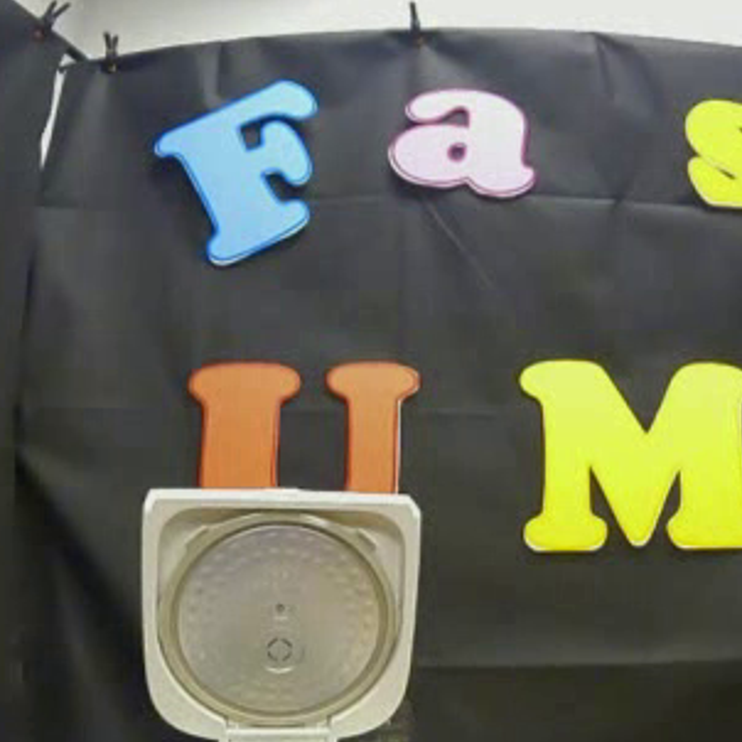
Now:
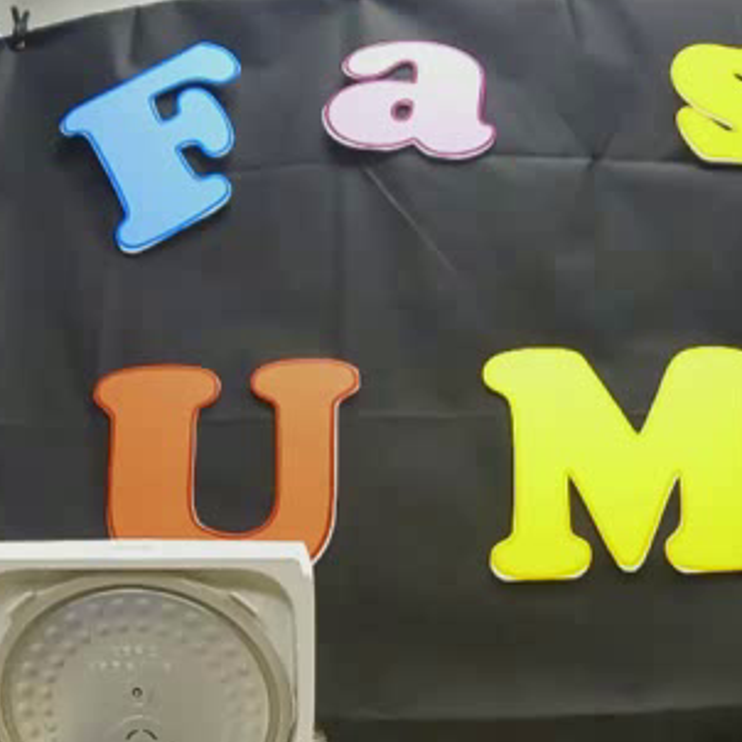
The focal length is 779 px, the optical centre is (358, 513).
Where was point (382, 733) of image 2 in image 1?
[433, 676]
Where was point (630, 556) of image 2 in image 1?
[638, 534]
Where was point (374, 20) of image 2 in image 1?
[432, 68]
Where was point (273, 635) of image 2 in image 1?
[389, 565]
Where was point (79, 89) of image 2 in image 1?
[170, 114]
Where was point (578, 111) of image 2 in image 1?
[605, 157]
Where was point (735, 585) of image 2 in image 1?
[725, 561]
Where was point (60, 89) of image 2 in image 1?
[151, 112]
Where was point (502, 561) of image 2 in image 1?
[534, 535]
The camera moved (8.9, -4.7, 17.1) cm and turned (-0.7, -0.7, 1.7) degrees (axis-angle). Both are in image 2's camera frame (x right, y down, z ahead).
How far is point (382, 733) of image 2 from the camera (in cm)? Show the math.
In image 1: (433, 676)
Lens distortion: too large to triangulate
Depth by eye: about 85.7 cm
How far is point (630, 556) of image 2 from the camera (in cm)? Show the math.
In image 1: (638, 534)
Lens distortion: too large to triangulate
Depth by eye: about 85.5 cm
